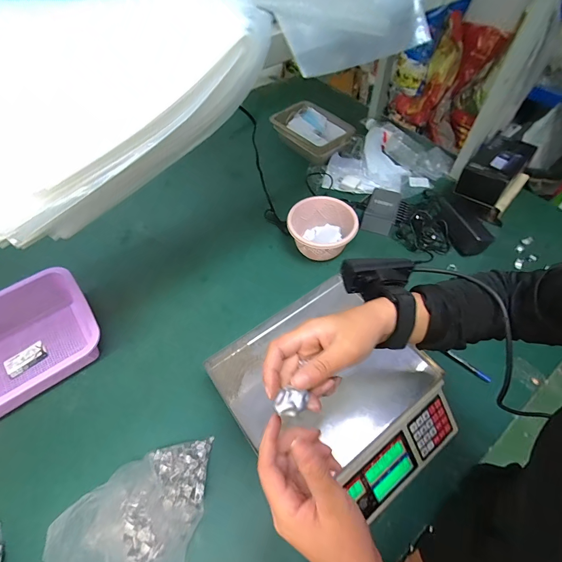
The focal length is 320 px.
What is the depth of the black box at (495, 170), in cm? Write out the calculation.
Edges: (518, 140), (469, 200)
True span ≈ 19.1 cm
Span in pixels = sqrt((518 - 469)^2 + (200 - 140)^2) = 77 px
Distance = focal length * true span / span in pixels = 320 * 19.1 / 77 = 79.4 cm
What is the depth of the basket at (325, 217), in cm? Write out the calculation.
Edges: (286, 225), (359, 225)
True span ≈ 16.7 cm
Span in pixels = 359 - 286 = 73 px
Distance = focal length * true span / span in pixels = 320 * 16.7 / 73 = 73.2 cm
